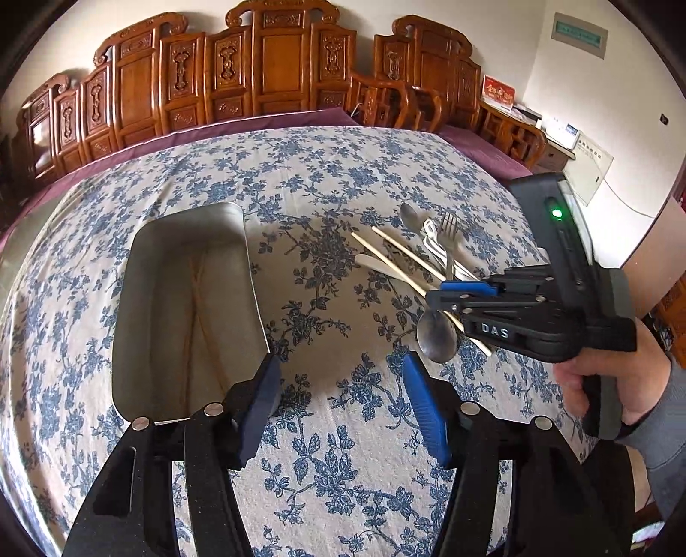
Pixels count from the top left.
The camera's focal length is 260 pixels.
camera range to pixel (235, 149): 45.0 cm.
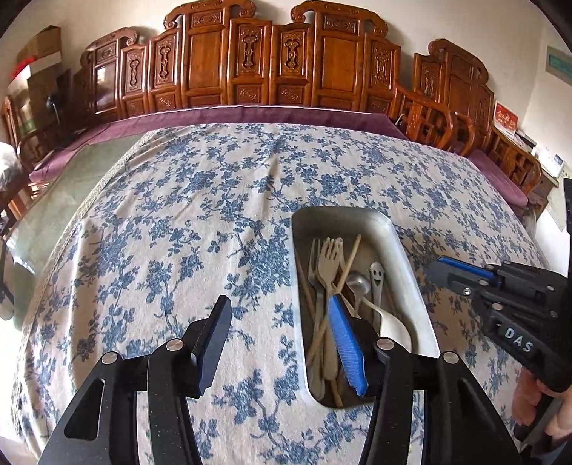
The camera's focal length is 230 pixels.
camera range to pixel (279, 115): 93.1 cm.
